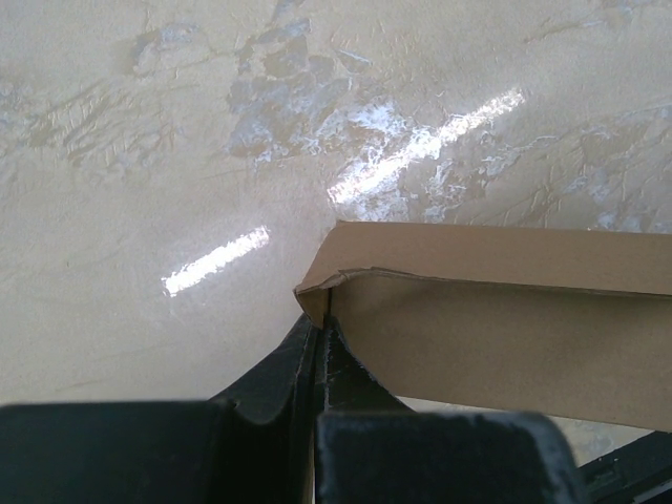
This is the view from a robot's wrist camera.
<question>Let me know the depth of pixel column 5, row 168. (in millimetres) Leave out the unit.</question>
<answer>255</answer>
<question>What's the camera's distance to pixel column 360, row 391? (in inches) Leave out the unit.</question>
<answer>3.2</answer>
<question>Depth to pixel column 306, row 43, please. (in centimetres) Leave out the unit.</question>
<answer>24.1</answer>
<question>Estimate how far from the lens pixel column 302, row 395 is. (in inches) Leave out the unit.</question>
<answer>3.2</answer>
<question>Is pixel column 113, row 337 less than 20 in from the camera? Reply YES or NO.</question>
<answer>YES</answer>
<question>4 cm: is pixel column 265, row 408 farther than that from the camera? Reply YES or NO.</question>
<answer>YES</answer>
